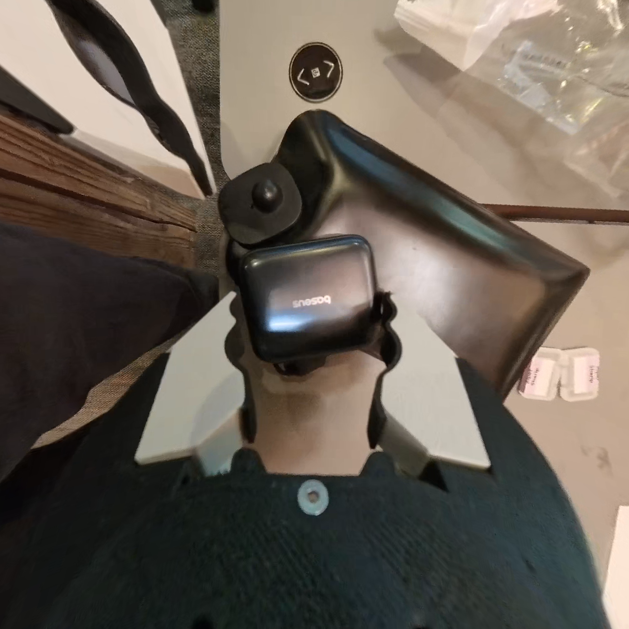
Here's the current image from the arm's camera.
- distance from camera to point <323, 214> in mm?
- About 151mm
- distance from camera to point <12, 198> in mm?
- About 333mm
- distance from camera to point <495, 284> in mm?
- About 162mm
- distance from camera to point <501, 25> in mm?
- About 148mm
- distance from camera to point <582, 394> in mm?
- About 183mm
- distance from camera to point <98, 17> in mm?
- About 90mm
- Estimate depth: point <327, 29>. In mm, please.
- About 169mm
